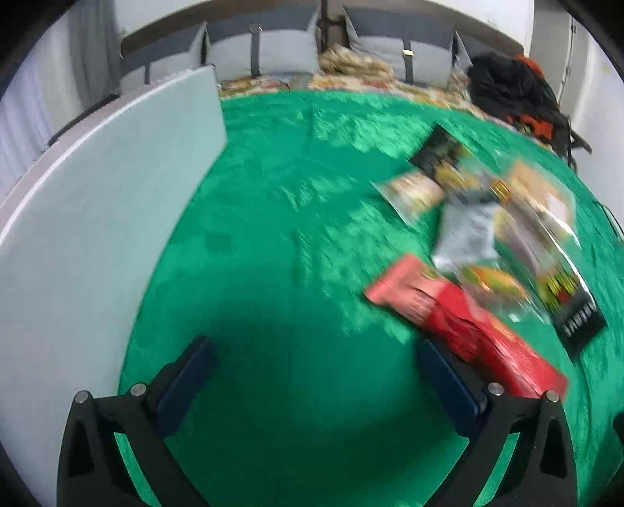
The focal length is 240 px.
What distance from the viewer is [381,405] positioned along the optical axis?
91 mm

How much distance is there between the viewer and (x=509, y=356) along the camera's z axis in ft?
0.238

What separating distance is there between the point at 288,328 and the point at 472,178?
157 millimetres

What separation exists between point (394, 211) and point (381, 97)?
344 mm

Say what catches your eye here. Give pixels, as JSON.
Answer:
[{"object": "white box", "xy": [97, 218]}]

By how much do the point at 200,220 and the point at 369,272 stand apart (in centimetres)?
12.2

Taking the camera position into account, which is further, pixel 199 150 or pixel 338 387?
pixel 199 150

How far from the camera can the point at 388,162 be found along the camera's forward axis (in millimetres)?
205

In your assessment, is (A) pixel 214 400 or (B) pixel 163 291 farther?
(B) pixel 163 291

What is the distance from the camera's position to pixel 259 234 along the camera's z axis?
149 mm

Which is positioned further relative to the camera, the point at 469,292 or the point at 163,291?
the point at 163,291

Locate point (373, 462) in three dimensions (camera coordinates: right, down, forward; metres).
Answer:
(0.025, 0.084, 0.076)

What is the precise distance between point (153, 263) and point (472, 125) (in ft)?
1.692

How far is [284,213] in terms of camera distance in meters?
0.160

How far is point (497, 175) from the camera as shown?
21.3 centimetres

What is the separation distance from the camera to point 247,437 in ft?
0.272

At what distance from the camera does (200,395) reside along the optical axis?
93mm

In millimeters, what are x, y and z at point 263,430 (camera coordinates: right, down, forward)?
(-22, 71, 86)
